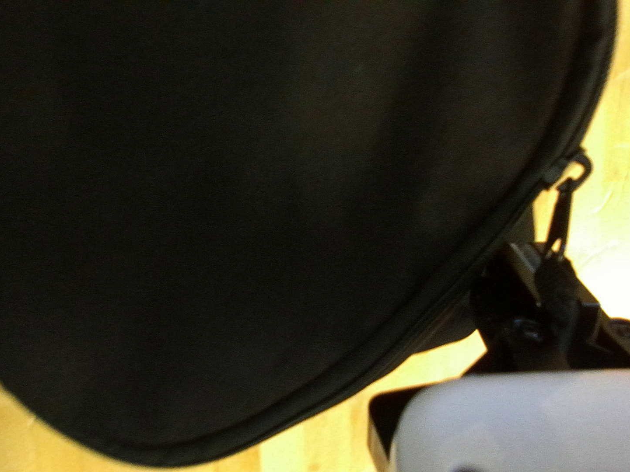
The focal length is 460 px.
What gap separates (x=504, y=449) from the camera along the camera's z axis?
6.5 centimetres

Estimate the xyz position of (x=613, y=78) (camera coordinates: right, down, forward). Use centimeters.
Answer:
(15.6, -8.3, 23.3)

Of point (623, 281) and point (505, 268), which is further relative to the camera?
point (623, 281)

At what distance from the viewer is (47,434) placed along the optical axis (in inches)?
11.43

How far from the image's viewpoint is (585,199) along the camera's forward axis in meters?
0.242

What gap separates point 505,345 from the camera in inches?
4.18

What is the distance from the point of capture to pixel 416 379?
0.264 m

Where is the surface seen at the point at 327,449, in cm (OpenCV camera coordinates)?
(0.8, 13.1, 27.4)

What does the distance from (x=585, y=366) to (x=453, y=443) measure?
0.065 meters

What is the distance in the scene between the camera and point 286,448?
0.276 meters

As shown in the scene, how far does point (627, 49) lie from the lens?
231mm

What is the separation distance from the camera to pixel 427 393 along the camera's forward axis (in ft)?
0.255

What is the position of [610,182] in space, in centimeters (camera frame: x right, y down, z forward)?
(16.0, -2.9, 23.9)

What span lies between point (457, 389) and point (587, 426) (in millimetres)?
19

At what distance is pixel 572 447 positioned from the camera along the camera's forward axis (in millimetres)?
64

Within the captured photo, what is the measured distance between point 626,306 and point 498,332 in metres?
0.182

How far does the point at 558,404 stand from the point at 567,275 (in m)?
0.065

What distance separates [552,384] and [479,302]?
65mm
